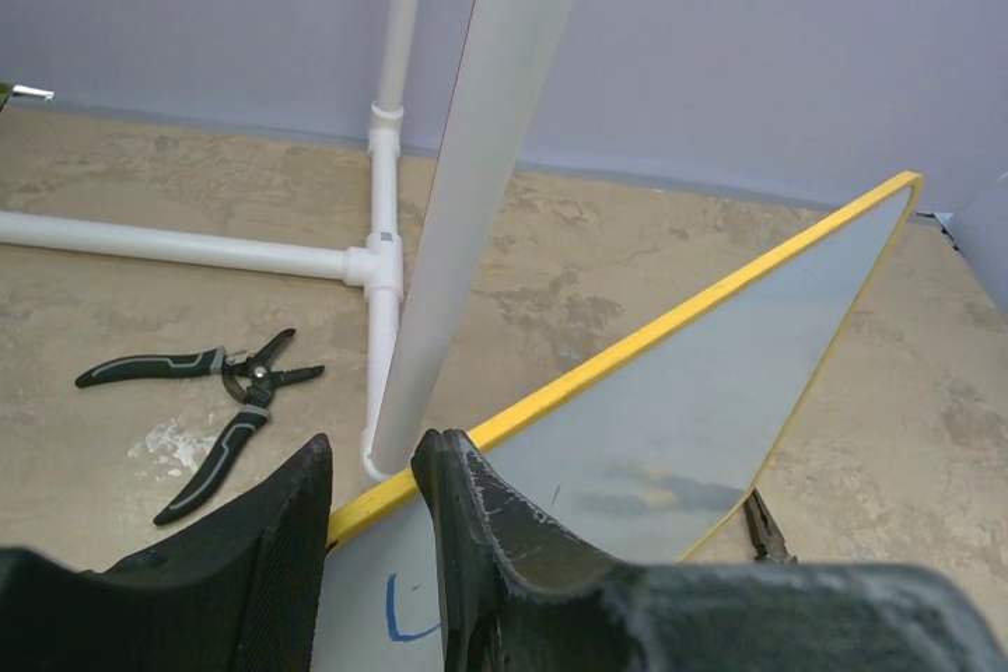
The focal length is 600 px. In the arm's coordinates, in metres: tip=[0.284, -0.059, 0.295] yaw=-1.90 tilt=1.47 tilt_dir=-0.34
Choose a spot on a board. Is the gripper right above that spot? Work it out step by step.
Board: pixel (639, 444)
Spot straight below the gripper: (324, 641)
Error right in the picture ≈ 0.102 m
Error up in the picture ≈ 0.035 m
Picture right, in the arm's axes = (cos(yaw), sin(yaw)) = (cos(-1.90), sin(-1.90)) = (-0.323, -0.946)
Picture up, in the arm's axes = (-sin(yaw), cos(yaw)) = (0.946, -0.323)
Move = error right * picture right + error up * picture up = 0.102 * (-0.323, -0.946) + 0.035 * (0.946, -0.323) = (0.000, -0.108) m
New position = tip + move = (0.284, -0.059) + (0.000, -0.108) = (0.284, -0.167) m
Length of the move = sqrt(0.000^2 + (-0.108)^2) = 0.108 m
Lined up (within 0.02 m)? 0.108 >= 0.02, so no
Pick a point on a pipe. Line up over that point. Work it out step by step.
Pipe: pixel (473, 188)
Spot straight below the gripper: (324, 641)
Error right in the picture ≈ 0.022 m
Error up in the picture ≈ 0.086 m
Picture right, in the arm's axes = (cos(yaw), sin(yaw)) = (cos(-1.90), sin(-1.90)) = (-0.323, -0.946)
Picture up, in the arm's axes = (-sin(yaw), cos(yaw)) = (0.946, -0.323)
Move = error right * picture right + error up * picture up = 0.022 * (-0.323, -0.946) + 0.086 * (0.946, -0.323) = (0.074, -0.049) m
New position = tip + move = (0.284, -0.059) + (0.074, -0.049) = (0.358, -0.108) m
Length of the move = sqrt(0.074^2 + (-0.049)^2) = 0.089 m
Lined up to begin with (within 0.02 m)? 0.089 >= 0.02, so no
